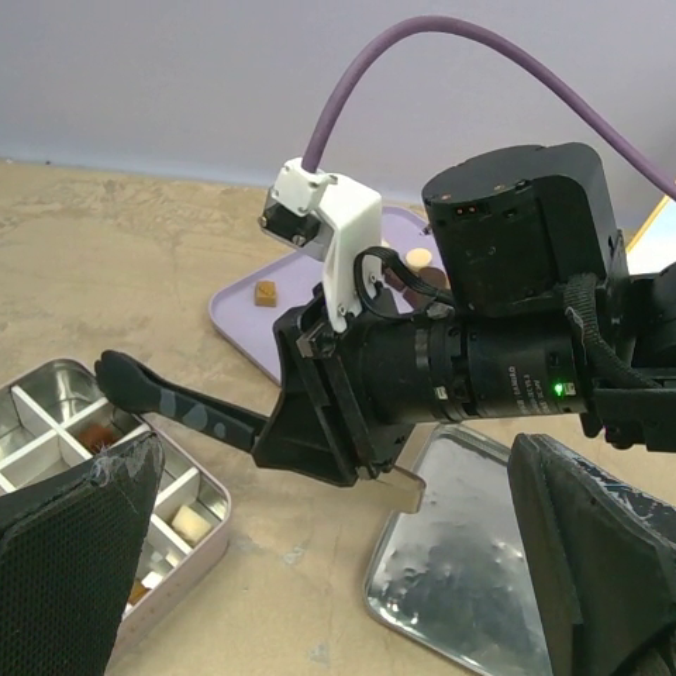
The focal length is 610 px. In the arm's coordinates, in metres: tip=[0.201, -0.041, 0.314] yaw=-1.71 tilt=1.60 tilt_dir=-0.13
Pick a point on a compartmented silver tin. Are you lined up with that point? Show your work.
Compartmented silver tin: pixel (37, 428)
Where the gripper would land if lowered vertically: below the picture
Gap right in the picture: about -0.177 m
Gap up in the picture: about 0.165 m
Picture right, in the arm's axes = (cos(yaw), sin(yaw)) = (cos(-1.71), sin(-1.71)) = (-0.139, -0.990)
Picture up, in the arm's axes = (-sin(yaw), cos(yaw)) = (0.990, -0.139)
Move = gap right * picture right + gap up * picture up = -0.177 * (-0.139, -0.990) + 0.165 * (0.990, -0.139) = (0.188, 0.152) m
Target = tip + move = (0.201, -0.041) + (0.188, 0.152) = (0.389, 0.111) m
Length of the move = sqrt(0.188^2 + 0.152^2) = 0.242 m
Lined up (within 0.02 m)? 0.242 >= 0.02, so no
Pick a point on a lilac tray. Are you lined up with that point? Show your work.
Lilac tray: pixel (241, 320)
Where the gripper would land if lowered vertically: below the picture
Gap right in the picture: about -0.059 m
Gap up in the picture: about 0.331 m
Picture right, in the arm's axes = (cos(yaw), sin(yaw)) = (cos(-1.71), sin(-1.71)) = (-0.139, -0.990)
Picture up, in the arm's axes = (-sin(yaw), cos(yaw)) = (0.990, -0.139)
Move = gap right * picture right + gap up * picture up = -0.059 * (-0.139, -0.990) + 0.331 * (0.990, -0.139) = (0.336, 0.012) m
Target = tip + move = (0.201, -0.041) + (0.336, 0.012) = (0.537, -0.029) m
Length of the move = sqrt(0.336^2 + 0.012^2) = 0.336 m
Lined up (within 0.02 m)? 0.336 >= 0.02, so no
